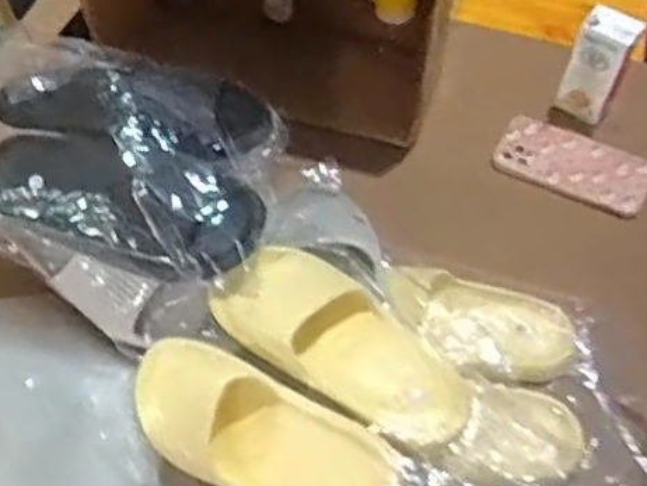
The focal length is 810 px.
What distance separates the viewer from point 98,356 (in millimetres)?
772

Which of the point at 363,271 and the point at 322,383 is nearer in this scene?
the point at 322,383

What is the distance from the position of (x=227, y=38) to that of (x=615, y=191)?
0.498m

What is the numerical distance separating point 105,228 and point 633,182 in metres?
0.548

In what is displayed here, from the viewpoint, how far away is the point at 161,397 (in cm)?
70.0

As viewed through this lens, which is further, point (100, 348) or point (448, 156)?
point (448, 156)

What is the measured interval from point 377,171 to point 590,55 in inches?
10.15

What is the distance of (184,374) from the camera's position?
69.8 cm

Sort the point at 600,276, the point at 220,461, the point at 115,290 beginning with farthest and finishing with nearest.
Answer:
the point at 600,276 > the point at 115,290 > the point at 220,461

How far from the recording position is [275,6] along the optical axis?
3.247 feet

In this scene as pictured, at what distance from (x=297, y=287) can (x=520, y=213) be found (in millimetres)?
318

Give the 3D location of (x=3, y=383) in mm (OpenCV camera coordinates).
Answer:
(-303, 132, 760)

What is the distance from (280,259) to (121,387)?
0.630ft

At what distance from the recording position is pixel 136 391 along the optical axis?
0.718 metres

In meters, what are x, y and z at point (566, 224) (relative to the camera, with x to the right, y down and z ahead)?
(0.256, -0.021, 0.888)

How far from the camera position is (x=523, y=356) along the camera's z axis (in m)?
0.748

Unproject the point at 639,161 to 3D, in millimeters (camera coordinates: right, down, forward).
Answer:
(335, -88, 893)

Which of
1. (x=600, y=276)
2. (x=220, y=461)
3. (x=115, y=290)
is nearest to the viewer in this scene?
(x=220, y=461)

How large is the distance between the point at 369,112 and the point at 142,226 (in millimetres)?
347

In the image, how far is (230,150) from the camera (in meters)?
0.734

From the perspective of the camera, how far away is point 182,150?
69.7 cm

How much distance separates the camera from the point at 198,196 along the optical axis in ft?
2.236

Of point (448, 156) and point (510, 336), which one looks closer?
point (510, 336)
